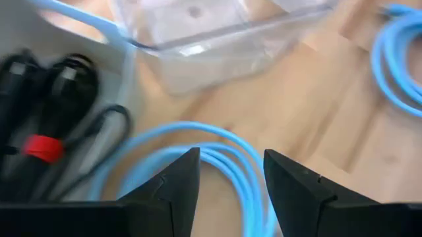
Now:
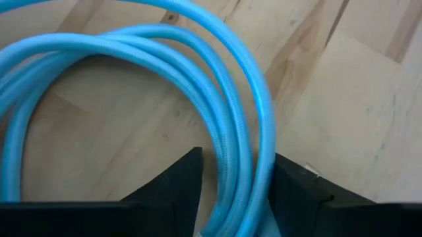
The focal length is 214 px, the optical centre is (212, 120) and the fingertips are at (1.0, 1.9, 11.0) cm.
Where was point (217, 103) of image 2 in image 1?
[249, 189]
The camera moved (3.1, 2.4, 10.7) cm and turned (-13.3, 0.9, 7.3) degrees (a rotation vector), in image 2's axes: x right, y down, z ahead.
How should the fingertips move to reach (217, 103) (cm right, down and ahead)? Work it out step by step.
Same point in image 1: (249, 189)
Lens distortion: small
Without the rotation = (249, 189) rotated by (13.3, -0.9, -7.3) degrees = (249, 132)
Disparity in x = 249 - 217 = 32 px
Pixels from centre = 249 - 212 = 37 px
Depth = (focal length * move right - pixels from centre * move ahead) / disparity = (214 * 3.1 - 37 * 10.7) / 32 = (663.4 - 395.9) / 32 = 267.5 / 32 = 8.4 cm
Right of the camera = (x - centre x) * depth / focal length = (217 - 212) * 8.4 / 214 = 0.2 cm
Down from the camera = (y - centre y) * depth / focal length = (103 - 120) * 8.4 / 214 = -0.7 cm
From the fingertips = (right, down, depth) - fingertips = (0.2, -0.7, 8.4) - (1.0, 1.9, 11.0) = (-0.8, -2.6, -2.6) cm
Between the fingers? no
